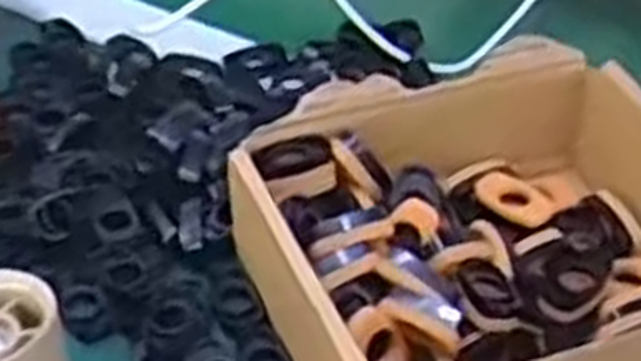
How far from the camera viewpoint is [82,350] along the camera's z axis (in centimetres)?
47.8

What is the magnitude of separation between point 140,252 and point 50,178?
0.199 feet

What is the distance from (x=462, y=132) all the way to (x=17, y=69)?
0.727 feet

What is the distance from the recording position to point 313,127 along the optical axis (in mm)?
486

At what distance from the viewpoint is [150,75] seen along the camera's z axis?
1.936 feet

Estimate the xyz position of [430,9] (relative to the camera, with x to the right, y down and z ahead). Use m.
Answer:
(0.118, -0.183, 1.346)

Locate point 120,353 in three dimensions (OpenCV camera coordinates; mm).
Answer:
(-76, 66, 473)

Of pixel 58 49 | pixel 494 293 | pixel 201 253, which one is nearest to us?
pixel 494 293

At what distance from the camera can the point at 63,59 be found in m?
0.607

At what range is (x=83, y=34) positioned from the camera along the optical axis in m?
0.623

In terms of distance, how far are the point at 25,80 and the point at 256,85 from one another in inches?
4.36

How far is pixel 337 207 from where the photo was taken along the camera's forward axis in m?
0.486

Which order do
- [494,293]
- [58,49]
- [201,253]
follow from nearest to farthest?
[494,293], [201,253], [58,49]

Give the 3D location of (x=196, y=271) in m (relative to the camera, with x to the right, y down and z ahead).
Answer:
(-0.050, 0.037, 0.503)

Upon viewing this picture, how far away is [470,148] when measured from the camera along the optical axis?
0.526 m

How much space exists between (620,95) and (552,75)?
3.2cm

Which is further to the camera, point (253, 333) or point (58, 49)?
point (58, 49)

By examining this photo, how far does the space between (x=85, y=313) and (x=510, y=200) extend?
177 millimetres

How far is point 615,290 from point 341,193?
11.1 cm

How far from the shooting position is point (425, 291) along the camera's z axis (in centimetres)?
44.6

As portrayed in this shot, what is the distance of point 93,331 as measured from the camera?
482 millimetres

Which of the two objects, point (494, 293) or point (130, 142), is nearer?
point (494, 293)

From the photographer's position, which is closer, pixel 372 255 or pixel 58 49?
pixel 372 255
